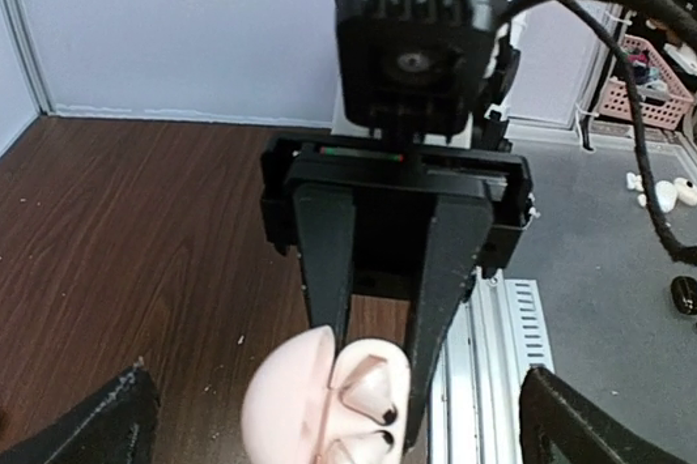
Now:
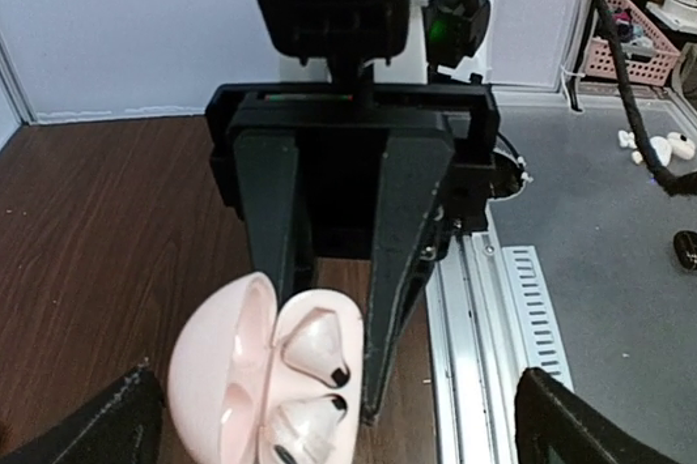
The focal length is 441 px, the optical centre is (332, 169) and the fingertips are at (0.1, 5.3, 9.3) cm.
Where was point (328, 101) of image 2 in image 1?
[380, 160]
